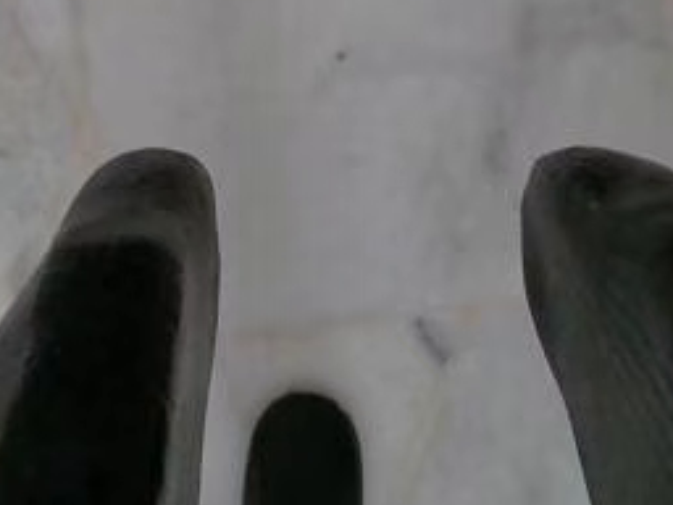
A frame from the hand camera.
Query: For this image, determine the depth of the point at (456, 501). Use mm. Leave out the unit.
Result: 690
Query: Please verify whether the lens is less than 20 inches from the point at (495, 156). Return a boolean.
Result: false
